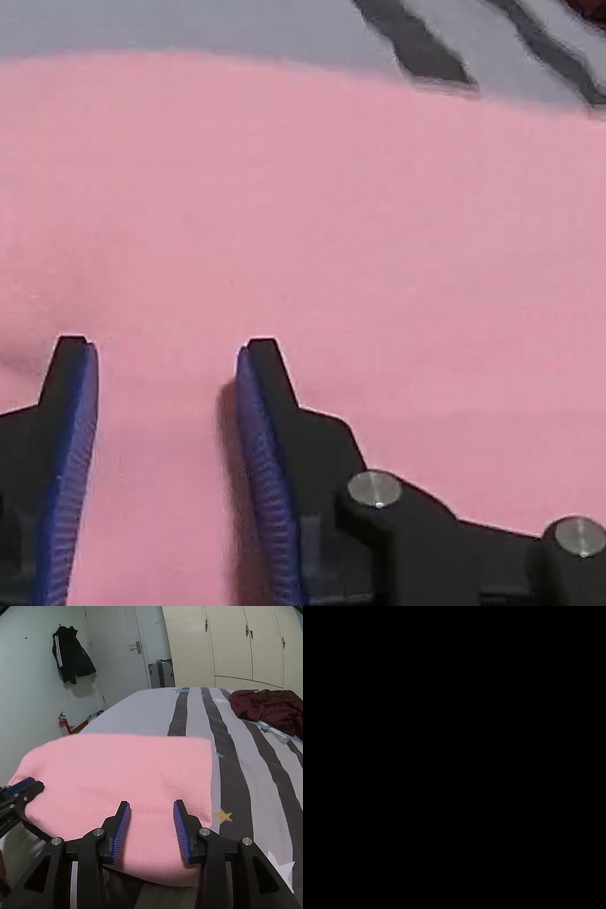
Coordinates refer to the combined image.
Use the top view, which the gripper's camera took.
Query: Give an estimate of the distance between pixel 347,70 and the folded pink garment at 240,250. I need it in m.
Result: 0.217 m.
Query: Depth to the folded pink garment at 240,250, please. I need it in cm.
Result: 16.1 cm.
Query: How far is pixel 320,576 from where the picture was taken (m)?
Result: 0.075 m.
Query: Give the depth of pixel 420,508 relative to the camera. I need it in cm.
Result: 8.2 cm.
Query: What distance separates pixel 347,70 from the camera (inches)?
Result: 13.6 in.
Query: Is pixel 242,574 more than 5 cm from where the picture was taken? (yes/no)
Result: Yes.
